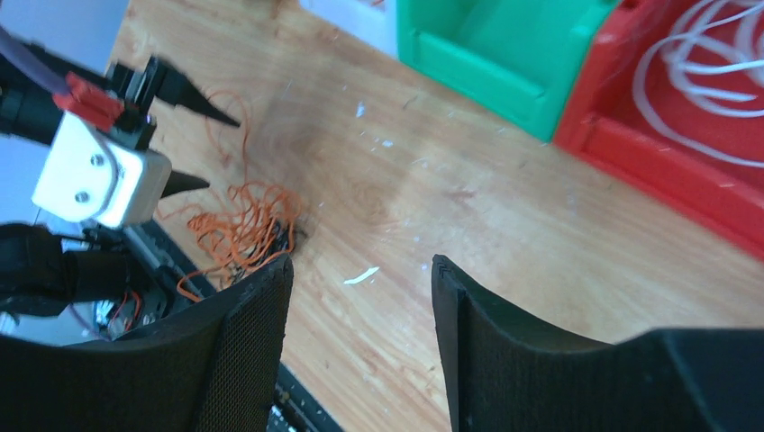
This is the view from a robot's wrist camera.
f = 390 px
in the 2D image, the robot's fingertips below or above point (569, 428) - above
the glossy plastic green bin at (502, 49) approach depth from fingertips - 6.9 inches
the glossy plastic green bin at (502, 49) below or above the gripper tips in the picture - above
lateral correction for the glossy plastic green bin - 3.5 inches to the right
